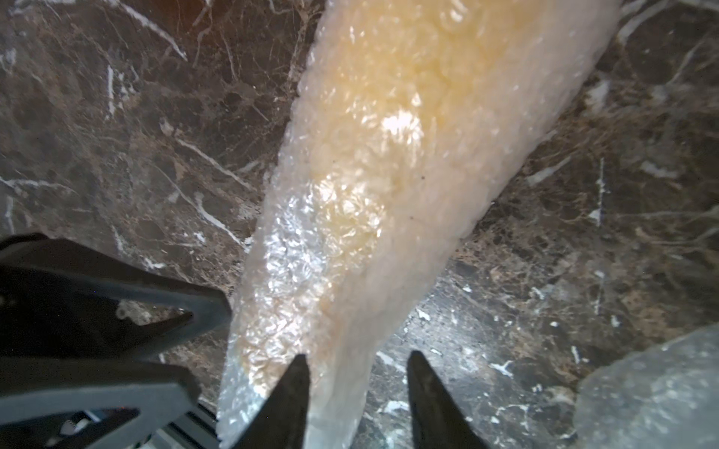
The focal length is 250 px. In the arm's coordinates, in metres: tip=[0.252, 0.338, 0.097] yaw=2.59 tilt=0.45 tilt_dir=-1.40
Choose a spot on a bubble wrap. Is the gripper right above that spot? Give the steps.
Bubble wrap: pixel (435, 88)
Going straight down, the gripper lands at: (396, 284)
Error right in the picture ~ 0.023 m
Error up in the picture ~ 0.092 m
Picture right, in the arm's axes = (cos(yaw), sin(yaw)) = (cos(2.59), sin(2.59)) = (-0.852, 0.524)
Picture up, in the arm's axes = (-sin(yaw), cos(yaw)) = (-0.524, -0.852)
Move = error right * picture right + error up * picture up = 0.023 * (-0.852, 0.524) + 0.092 * (-0.524, -0.852) = (-0.068, -0.066) m
New position = tip + move = (0.252, 0.338) + (-0.068, -0.066) = (0.184, 0.272) m
Length of the move = sqrt((-0.068)**2 + (-0.066)**2) = 0.095 m
Lined up (within 0.02 m)? 0.095 >= 0.02, so no
